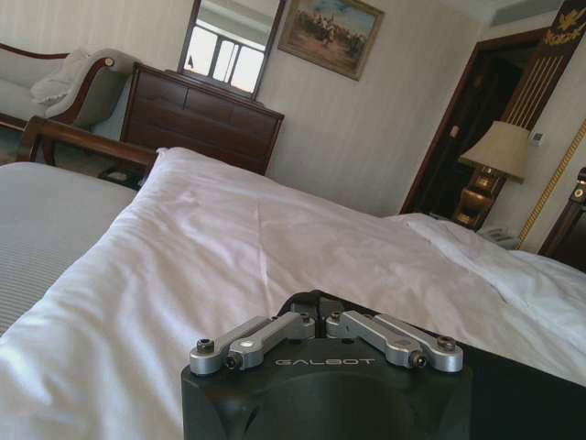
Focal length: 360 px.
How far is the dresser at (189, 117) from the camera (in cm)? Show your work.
Physical size ≈ 113.3 cm
Opposite edges: (128, 102), (276, 140)
Apparent size = √((276 − 128)² + (140 − 102)²) = 153 px
Depth = focal length × physical size ÷ apparent size = 360 × 113.3 ÷ 153 = 266.6 cm
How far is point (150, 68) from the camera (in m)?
2.62
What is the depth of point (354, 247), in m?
1.04
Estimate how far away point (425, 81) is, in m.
3.47
